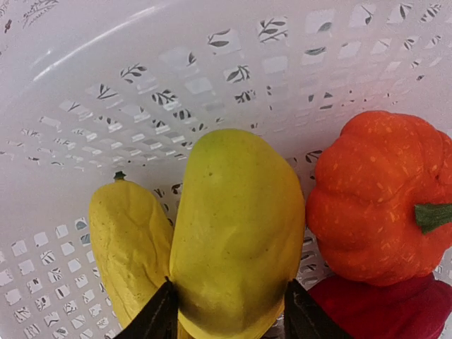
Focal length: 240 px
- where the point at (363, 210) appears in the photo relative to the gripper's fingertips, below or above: above
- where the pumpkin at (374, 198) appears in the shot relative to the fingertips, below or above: above
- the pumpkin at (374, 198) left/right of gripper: right
